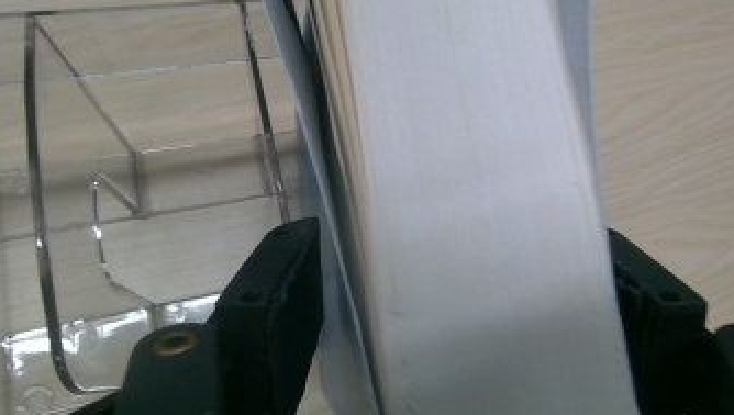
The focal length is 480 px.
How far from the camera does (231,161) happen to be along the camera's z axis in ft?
1.009

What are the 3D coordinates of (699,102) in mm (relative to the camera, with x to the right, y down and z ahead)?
(281, -89, 388)

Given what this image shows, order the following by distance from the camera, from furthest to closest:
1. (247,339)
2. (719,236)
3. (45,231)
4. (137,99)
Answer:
(719,236)
(137,99)
(45,231)
(247,339)

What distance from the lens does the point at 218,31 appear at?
212mm

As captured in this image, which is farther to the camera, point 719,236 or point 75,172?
point 719,236

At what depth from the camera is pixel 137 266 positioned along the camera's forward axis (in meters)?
0.278

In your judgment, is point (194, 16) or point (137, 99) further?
point (137, 99)

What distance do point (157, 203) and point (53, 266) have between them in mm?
143

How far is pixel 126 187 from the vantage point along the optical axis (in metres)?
0.290

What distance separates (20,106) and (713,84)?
0.520 metres

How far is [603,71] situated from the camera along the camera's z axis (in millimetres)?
381

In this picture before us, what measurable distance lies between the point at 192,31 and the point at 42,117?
6.9 centimetres

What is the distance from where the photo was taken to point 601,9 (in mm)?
401

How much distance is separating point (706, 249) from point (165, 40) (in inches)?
15.05

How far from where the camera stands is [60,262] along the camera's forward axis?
0.160 m

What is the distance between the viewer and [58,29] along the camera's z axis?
0.195 metres

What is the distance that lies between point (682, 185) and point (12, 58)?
42.3cm

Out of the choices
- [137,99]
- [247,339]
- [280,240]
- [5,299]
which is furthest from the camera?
[137,99]

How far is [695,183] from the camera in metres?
0.361

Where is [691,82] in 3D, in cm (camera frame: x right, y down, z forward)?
(27.7, -10.7, 39.3)

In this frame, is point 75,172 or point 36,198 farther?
point 75,172

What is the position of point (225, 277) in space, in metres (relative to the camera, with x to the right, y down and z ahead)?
(-0.083, 0.042, 0.284)

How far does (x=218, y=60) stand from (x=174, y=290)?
13.4 cm
